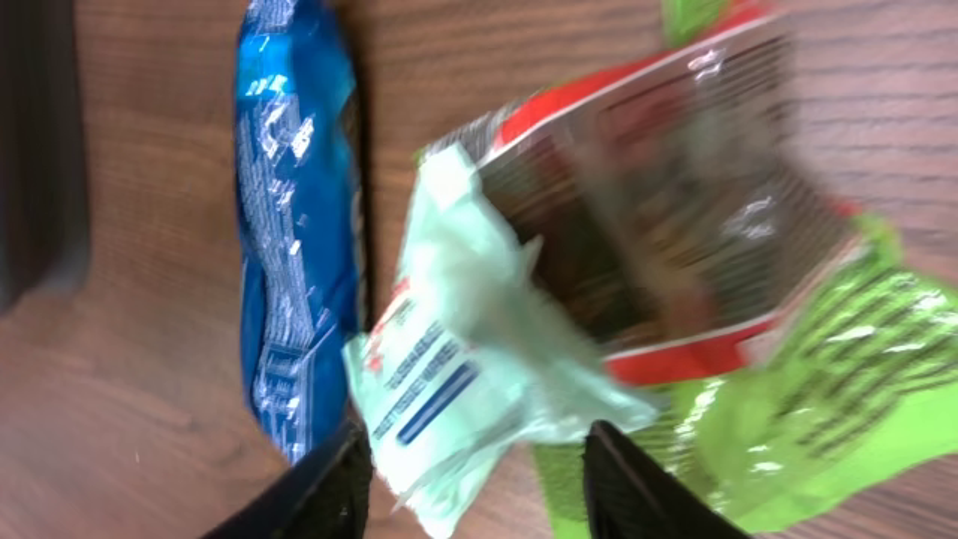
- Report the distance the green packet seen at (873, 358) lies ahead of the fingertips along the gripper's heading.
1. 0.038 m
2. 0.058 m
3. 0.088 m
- 1.
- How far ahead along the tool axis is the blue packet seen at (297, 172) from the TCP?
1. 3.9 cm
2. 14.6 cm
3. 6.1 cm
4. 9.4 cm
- 4.
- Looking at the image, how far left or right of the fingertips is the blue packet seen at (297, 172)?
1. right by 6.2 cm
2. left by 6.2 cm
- 2.
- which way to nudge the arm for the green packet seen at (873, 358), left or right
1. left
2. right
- 2.
